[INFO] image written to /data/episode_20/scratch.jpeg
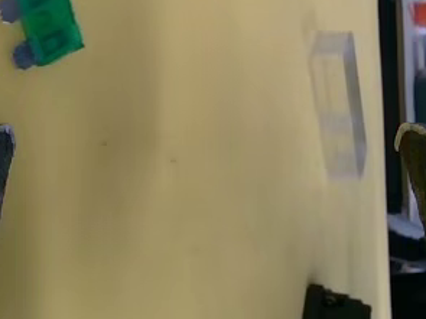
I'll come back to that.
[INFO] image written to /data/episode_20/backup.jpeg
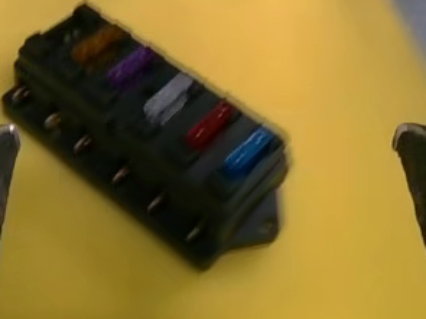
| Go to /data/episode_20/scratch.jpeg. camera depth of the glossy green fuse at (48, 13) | 10.5 cm |
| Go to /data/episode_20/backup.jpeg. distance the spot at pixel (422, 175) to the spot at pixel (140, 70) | 10.8 cm |
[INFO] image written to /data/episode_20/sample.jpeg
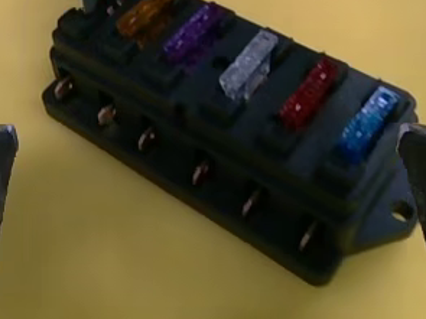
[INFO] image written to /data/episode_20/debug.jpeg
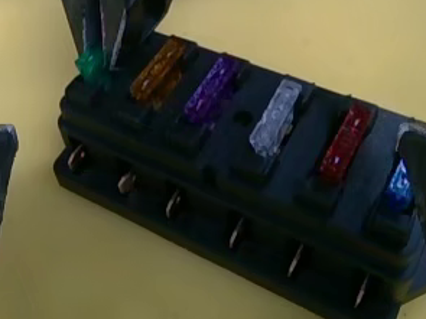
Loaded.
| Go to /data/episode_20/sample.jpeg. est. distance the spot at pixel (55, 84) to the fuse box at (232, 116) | 5.8 cm |
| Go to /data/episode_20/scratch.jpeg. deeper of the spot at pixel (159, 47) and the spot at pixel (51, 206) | the spot at pixel (159, 47) |
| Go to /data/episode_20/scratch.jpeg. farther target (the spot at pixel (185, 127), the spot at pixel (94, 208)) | the spot at pixel (185, 127) |
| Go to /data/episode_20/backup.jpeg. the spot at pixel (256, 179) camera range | 16.9 cm |
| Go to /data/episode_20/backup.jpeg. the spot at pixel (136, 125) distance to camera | 17.0 cm |
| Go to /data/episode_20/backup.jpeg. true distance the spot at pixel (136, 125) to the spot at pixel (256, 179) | 3.9 cm |
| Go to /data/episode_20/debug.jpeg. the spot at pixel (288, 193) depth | 13.0 cm |
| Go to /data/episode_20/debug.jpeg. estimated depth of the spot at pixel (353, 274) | 13.4 cm |
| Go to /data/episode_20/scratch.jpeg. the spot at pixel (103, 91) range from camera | 12.8 cm |
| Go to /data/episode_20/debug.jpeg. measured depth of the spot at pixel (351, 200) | 12.7 cm |
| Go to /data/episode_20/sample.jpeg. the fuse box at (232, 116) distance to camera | 13.9 cm |
